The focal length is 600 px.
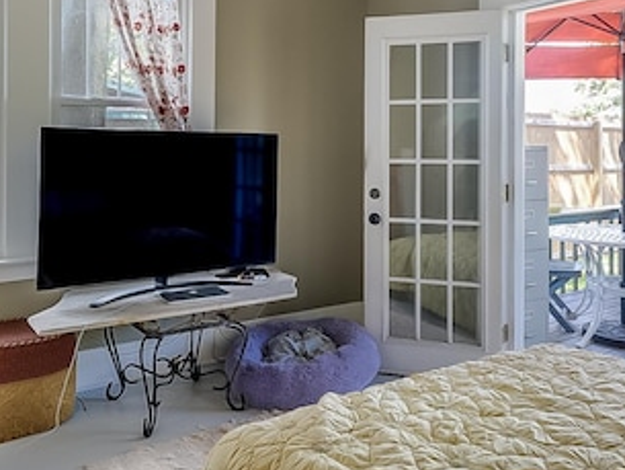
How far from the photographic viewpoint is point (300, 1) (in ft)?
11.9

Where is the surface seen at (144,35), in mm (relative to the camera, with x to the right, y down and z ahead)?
(-877, -1039, 3005)

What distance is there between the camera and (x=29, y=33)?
9.14 feet

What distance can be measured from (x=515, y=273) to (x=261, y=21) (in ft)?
6.72

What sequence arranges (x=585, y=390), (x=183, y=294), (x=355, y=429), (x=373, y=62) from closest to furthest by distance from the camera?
1. (x=355, y=429)
2. (x=585, y=390)
3. (x=183, y=294)
4. (x=373, y=62)

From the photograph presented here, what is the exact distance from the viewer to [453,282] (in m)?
3.47

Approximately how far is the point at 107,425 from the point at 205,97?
1.75 metres

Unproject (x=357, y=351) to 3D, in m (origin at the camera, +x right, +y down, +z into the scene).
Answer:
(0.23, 0.59, 3.23)

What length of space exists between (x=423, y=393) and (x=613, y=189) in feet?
17.8

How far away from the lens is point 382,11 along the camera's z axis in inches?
151

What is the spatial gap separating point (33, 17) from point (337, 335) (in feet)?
7.66

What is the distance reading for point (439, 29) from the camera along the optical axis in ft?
10.7

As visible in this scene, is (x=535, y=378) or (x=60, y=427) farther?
(x=60, y=427)

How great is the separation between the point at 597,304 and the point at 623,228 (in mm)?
578

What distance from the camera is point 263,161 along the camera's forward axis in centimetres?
316

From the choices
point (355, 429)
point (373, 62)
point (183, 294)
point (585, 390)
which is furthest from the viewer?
point (373, 62)

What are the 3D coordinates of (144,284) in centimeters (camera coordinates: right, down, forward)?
(-83, 23, 297)

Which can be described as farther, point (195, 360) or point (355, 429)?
point (195, 360)

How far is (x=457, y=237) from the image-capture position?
343 centimetres

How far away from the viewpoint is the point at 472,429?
133 cm

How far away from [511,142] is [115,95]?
214 cm

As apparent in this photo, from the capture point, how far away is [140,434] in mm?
2813
